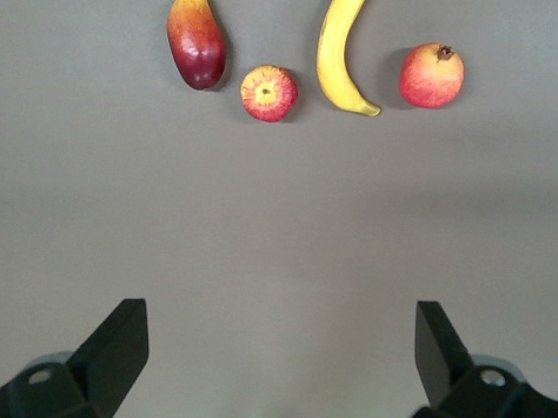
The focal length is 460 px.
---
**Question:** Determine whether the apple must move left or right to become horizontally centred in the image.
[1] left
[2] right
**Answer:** [1]

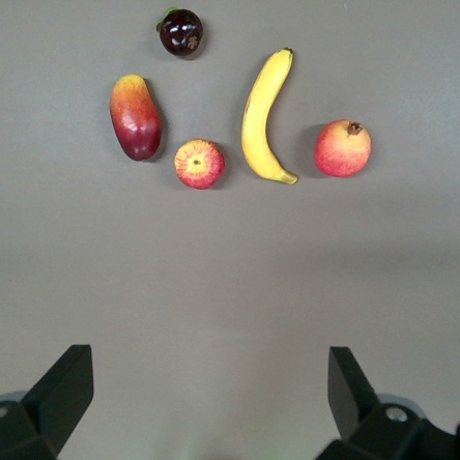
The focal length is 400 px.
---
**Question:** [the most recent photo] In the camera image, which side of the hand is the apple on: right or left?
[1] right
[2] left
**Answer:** [1]

